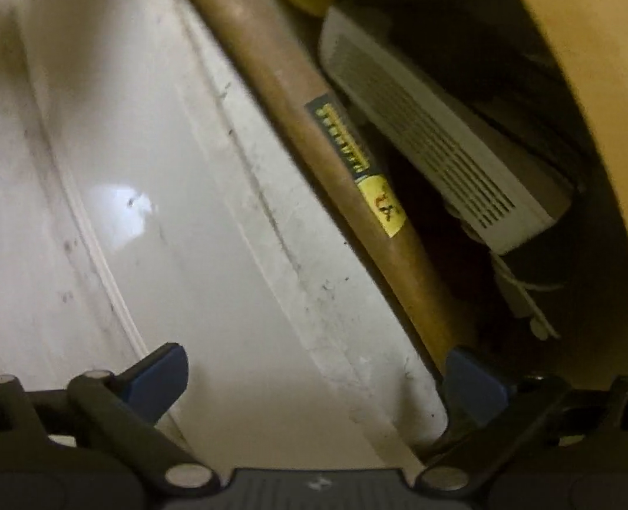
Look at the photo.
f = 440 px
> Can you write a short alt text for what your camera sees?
A gripper reaches towards a labelled wooden pole lying between a shiny pale surface and a white box with vents.
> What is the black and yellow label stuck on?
The long brown wooden pole.
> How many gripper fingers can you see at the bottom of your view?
Two fingers.
> Is the distance from the camera to pixel (65, 183) smaller than the distance from the camera to the wooden handle @ (296, 95)? Format: JSON
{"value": false}
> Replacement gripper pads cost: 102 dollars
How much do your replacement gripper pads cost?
The replacement gripper pads cost 102 dollars.
> Can you tell how far the white vented box @ (437, 136) is from the camera (centimetres)? Format: JSON
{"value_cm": 18.6}
> distance the wooden handle @ (296, 95) and the spot @ (525, 130)
Give it in centimetres. Format: JSON
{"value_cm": 11.0}
